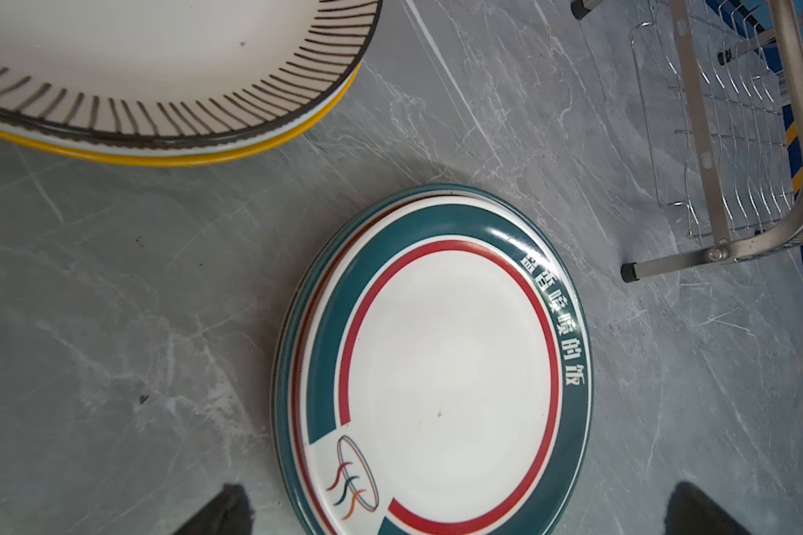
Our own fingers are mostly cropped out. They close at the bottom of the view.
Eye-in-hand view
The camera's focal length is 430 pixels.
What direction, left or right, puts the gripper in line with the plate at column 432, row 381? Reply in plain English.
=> For alignment with the plate at column 432, row 381, the direction of travel is left.
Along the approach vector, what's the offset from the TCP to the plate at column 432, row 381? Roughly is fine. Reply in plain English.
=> Only counting the approach direction, the plate at column 432, row 381 is forward of the fingertip plane by 0.11 m.
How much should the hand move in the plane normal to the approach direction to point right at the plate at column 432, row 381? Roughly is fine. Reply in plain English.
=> The alignment correction needed for the plate at column 432, row 381 in the end effector's frame is 0.02 m left and 0.06 m down.
